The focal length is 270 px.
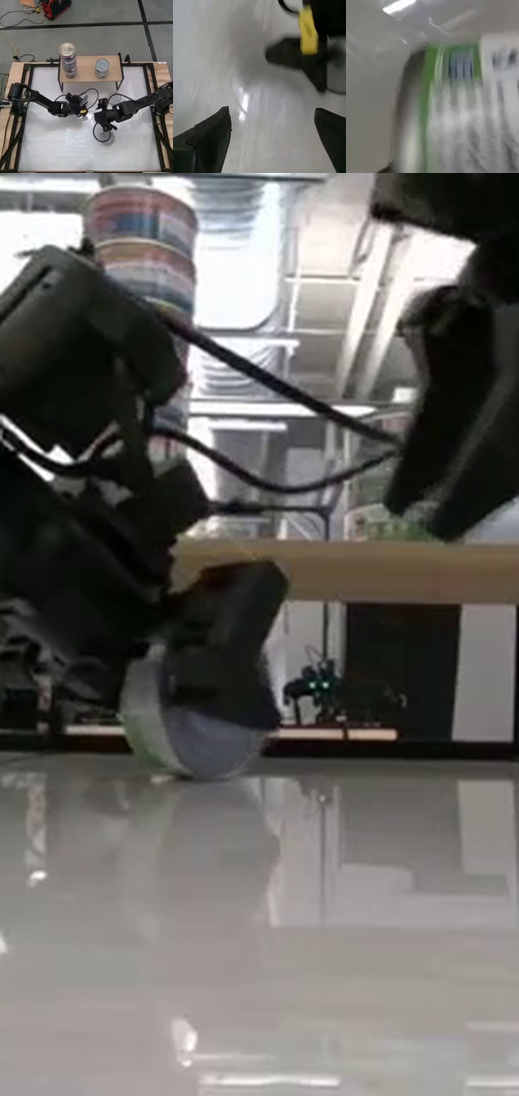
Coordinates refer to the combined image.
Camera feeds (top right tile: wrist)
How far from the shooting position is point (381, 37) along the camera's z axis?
22.9cm

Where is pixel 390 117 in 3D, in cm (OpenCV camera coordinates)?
(-2.4, 1.9, 16.8)

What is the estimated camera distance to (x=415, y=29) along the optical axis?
22.9cm

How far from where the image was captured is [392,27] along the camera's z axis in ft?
0.77

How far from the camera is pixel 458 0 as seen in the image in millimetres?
252

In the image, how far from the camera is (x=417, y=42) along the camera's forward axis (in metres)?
0.22

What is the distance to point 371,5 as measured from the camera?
0.876 feet

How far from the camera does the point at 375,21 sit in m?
0.25

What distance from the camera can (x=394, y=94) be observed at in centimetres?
18.1

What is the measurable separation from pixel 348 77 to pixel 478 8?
0.12 meters

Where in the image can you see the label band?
(474,112)

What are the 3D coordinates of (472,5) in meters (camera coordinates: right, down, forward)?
(0.037, -0.074, 0.242)
